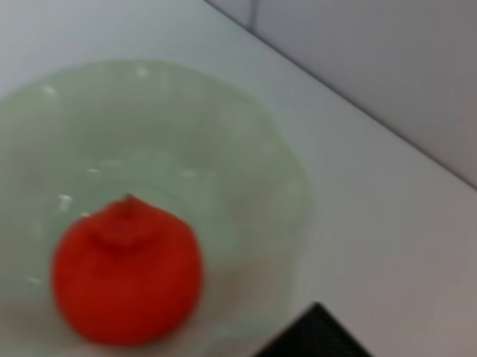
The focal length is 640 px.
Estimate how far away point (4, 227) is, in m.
0.392
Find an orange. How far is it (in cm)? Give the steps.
Position in the image: (128, 272)
Opposite edges: (58, 309), (197, 240)
Size in pixels = √((197 - 58)² + (309 - 240)²) = 155 px
True size ≈ 8.4 cm
Distance from the camera = focal length × true size / size in pixels = 640 × 8.4 / 155 = 34.7 cm
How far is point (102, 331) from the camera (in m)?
0.337
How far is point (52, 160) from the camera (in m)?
0.420
